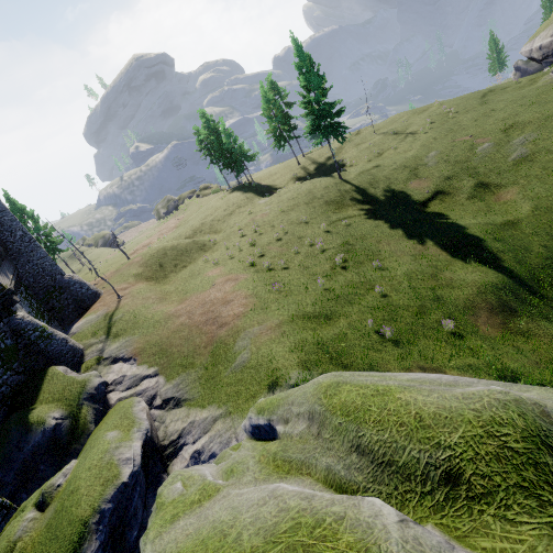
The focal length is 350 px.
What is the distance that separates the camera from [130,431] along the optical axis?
55.0ft

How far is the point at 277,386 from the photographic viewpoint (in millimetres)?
15233

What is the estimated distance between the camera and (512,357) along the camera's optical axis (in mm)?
16983

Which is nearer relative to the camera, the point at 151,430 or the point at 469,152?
the point at 151,430

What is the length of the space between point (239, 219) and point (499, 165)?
26.0 metres

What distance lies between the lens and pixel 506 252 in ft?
76.7

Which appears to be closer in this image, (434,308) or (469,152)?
(434,308)

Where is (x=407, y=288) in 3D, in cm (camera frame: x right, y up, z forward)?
(808, -67, 2210)

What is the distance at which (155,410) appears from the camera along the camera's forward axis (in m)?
19.5

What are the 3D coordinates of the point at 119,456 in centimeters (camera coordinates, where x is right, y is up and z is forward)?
(-638, -723, 1463)

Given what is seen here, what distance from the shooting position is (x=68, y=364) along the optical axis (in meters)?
24.4

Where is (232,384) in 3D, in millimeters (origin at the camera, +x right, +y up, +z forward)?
(-2159, -5169, 17470)

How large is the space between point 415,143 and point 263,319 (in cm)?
3223

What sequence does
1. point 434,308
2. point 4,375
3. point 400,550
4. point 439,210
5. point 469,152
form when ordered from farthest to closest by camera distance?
1. point 469,152
2. point 439,210
3. point 4,375
4. point 434,308
5. point 400,550

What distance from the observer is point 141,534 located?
1333 cm

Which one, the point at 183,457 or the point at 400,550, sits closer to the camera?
the point at 400,550

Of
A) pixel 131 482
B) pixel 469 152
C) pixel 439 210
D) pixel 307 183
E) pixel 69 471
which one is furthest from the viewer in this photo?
pixel 307 183

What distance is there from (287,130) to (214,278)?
32.7 m

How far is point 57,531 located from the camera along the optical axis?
1234 centimetres

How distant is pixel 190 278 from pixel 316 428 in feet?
93.9

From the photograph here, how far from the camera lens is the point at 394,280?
23.1 meters

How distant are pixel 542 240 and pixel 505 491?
27256 mm

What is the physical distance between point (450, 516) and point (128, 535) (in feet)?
46.4
